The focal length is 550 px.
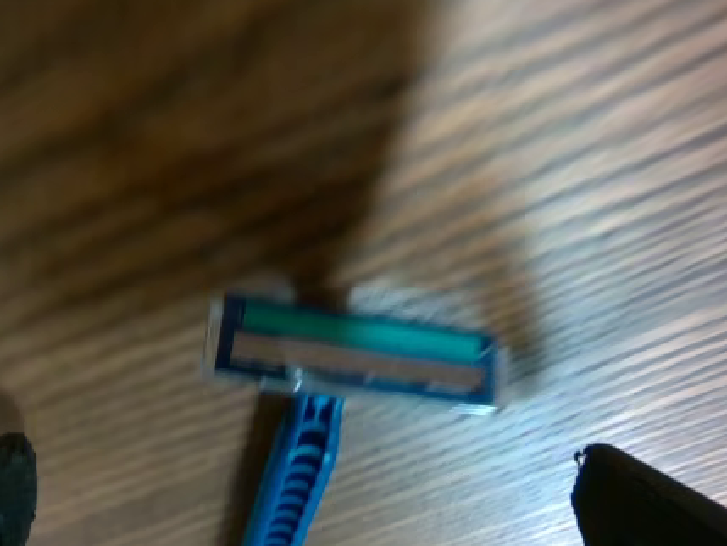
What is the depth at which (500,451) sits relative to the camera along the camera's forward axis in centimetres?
11.8

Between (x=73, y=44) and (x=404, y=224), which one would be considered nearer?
(x=73, y=44)

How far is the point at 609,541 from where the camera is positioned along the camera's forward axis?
9.0 cm

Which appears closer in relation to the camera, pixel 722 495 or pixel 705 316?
pixel 705 316

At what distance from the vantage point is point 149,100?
69 millimetres

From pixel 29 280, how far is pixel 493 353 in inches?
3.08

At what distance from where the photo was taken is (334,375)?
9.1 cm

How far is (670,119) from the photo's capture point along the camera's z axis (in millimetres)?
82

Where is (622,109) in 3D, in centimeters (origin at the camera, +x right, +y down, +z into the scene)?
(3.6, -2.3, 8.1)

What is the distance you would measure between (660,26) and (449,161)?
0.031 m

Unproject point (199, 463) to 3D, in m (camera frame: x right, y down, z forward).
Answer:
(-0.033, 0.038, 0.107)

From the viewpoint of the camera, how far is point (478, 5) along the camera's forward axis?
0.070 metres

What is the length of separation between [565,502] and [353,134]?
0.102m

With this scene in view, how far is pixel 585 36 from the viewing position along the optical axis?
7.4 cm

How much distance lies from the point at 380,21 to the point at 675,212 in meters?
0.057

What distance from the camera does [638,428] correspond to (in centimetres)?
12.0

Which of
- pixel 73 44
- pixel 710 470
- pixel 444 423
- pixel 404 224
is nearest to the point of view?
pixel 73 44

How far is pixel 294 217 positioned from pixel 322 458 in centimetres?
4.9

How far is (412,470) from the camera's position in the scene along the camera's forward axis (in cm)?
11.7

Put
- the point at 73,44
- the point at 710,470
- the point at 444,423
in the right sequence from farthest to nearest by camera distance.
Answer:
the point at 710,470
the point at 444,423
the point at 73,44

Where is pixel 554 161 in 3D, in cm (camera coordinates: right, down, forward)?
(2.8, -1.6, 8.3)
